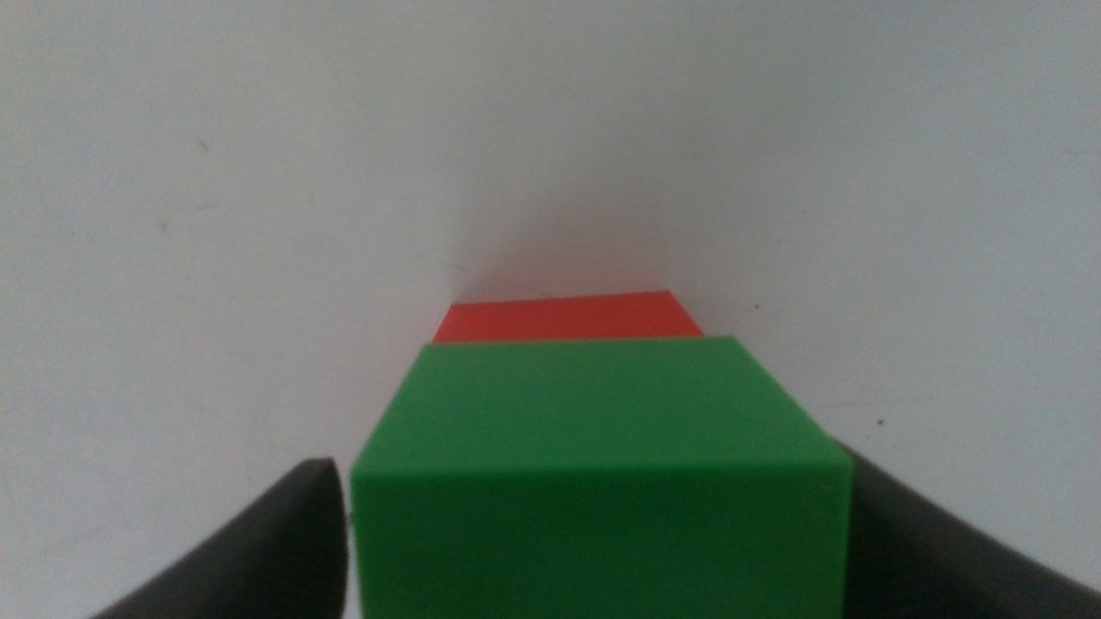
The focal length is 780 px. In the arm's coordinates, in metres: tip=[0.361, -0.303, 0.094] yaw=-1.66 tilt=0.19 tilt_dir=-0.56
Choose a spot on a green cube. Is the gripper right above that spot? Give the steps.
Green cube: at (597, 478)
Going straight down, the gripper lands at: (575, 512)
Error right in the image ≈ -0.001 m
Error up in the image ≈ 0.018 m
Image right, in the arm's axes = (cos(yaw), sin(yaw)) = (cos(-1.66), sin(-1.66)) = (-0.089, -0.996)
Image up, in the arm's axes = (-sin(yaw), cos(yaw)) = (0.996, -0.089)
Move = error right × image right + error up × image up = -0.001 × (-0.089, -0.996) + 0.018 × (0.996, -0.089) = (0.018, -0.001) m
New position = tip + move = (0.361, -0.303) + (0.018, -0.001) = (0.379, -0.304) m
Length of the move = √(0.018² + (-0.001)²) = 0.018 m
Lined up (within 0.02 m)? 0.018 < 0.02, so yes
